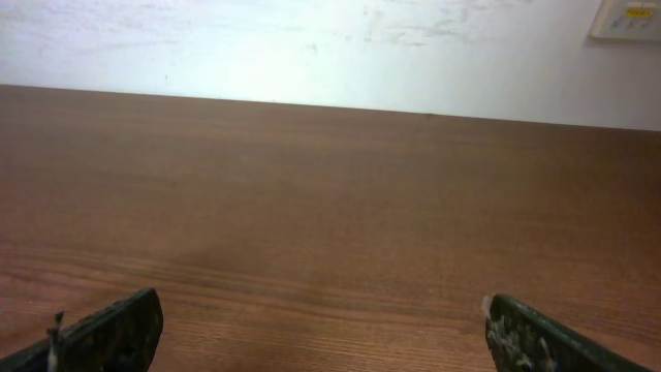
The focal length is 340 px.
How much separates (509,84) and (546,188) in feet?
0.724

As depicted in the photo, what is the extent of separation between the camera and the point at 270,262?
30.1cm

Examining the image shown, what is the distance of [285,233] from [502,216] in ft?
0.780

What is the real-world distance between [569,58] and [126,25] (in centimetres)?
71.9

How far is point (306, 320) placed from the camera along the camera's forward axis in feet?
0.838

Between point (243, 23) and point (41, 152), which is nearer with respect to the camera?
point (41, 152)

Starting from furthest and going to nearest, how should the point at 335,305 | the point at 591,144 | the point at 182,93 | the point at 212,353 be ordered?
the point at 182,93
the point at 591,144
the point at 335,305
the point at 212,353

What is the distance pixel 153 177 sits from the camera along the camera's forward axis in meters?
0.404

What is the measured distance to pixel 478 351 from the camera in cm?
24.0

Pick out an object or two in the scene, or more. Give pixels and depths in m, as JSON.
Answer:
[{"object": "wall plate", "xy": [628, 19], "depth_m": 0.480}, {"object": "white wall", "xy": [331, 47], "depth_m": 0.545}]

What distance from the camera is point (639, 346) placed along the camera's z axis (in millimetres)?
249

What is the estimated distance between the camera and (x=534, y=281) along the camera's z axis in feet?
0.967

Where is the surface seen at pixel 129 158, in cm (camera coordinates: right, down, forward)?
(-25.8, -3.5, 43.4)

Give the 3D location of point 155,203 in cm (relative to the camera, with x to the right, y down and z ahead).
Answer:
(-18.7, 1.9, 36.3)

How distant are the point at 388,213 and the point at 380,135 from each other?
187 millimetres

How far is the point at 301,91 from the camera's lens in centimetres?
59.0

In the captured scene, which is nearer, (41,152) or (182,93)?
(41,152)

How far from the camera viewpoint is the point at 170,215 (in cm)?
34.8
